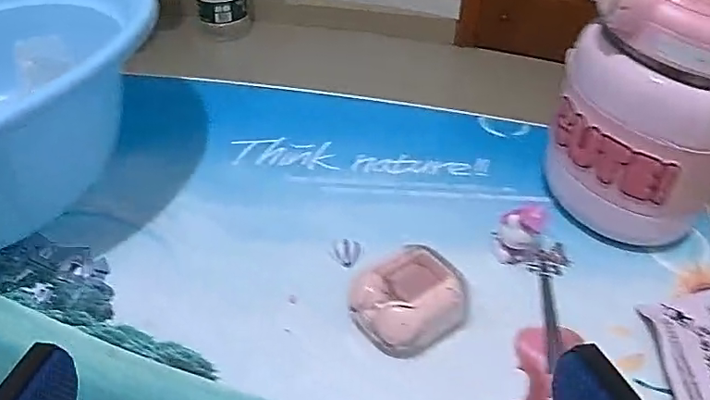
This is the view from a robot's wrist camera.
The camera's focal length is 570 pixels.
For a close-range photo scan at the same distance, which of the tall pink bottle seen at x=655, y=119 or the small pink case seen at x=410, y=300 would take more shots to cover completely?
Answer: the tall pink bottle
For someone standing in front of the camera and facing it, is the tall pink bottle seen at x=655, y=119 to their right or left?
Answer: left
